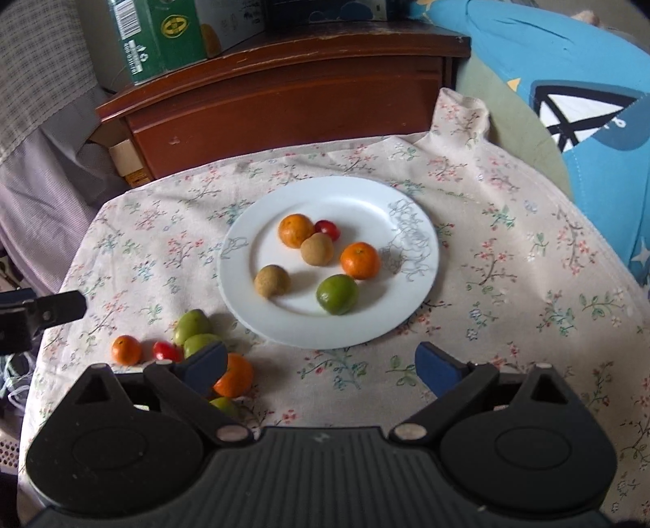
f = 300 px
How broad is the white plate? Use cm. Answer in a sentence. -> The width of the white plate is 20.3 cm.
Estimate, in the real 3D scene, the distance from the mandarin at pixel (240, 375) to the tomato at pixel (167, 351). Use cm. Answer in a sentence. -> The actual distance between the mandarin and the tomato is close to 7.7 cm.
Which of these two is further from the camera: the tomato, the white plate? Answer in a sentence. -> Between the white plate and the tomato, the one that lies farther from the camera is the white plate.
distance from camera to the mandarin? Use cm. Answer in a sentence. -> Seen from the camera, the mandarin lies at a depth of 20.0 cm.
